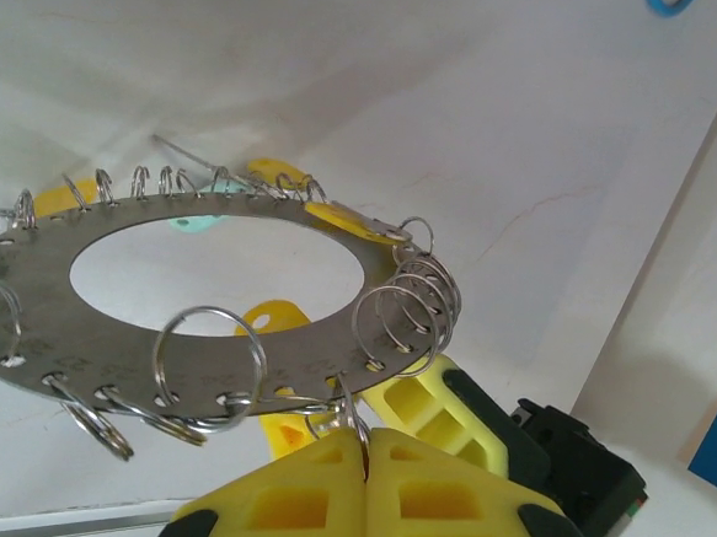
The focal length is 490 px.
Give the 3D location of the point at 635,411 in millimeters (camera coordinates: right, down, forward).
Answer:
(374, 193, 647)

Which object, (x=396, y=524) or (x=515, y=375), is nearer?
(x=396, y=524)

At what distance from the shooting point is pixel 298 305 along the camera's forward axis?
31.9 centimetres

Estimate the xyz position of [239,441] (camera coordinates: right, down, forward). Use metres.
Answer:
(-0.082, 0.119, 0.330)

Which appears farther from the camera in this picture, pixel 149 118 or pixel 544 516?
pixel 149 118

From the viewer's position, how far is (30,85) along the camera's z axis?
0.20 meters

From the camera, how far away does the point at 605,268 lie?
1.824 feet

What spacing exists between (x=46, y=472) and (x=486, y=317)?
1.158 ft

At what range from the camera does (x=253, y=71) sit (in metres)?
0.25

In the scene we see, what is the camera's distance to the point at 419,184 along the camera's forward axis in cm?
34.6

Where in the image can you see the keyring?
(37,306)

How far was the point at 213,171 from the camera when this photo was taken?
0.26 m

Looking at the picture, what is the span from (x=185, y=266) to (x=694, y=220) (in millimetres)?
662

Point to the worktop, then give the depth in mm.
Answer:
(492, 127), 370 mm

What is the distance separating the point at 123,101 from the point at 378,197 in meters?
0.16

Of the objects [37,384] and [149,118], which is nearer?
[37,384]

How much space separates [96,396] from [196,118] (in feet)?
0.62

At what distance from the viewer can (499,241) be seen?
424mm

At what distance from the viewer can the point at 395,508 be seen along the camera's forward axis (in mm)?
65
